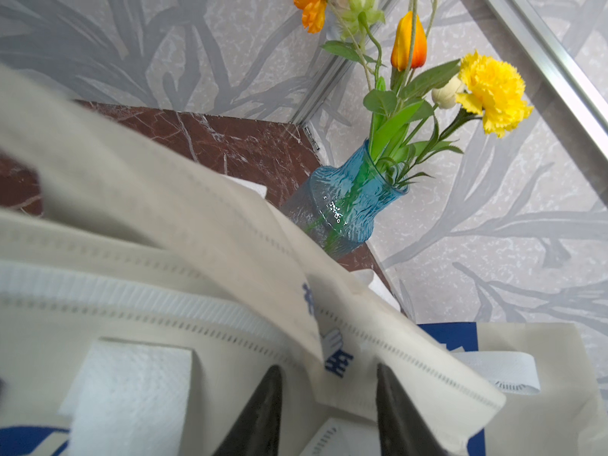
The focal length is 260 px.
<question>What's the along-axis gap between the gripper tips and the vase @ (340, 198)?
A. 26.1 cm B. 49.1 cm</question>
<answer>A.</answer>
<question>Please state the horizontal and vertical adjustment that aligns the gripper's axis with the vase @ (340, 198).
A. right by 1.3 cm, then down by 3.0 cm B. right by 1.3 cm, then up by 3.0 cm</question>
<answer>A.</answer>
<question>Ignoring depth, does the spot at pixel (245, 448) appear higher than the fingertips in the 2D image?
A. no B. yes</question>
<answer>A.</answer>
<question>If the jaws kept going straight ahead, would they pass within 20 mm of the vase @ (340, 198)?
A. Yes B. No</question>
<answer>B.</answer>
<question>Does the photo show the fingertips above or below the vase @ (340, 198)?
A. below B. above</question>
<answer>A.</answer>
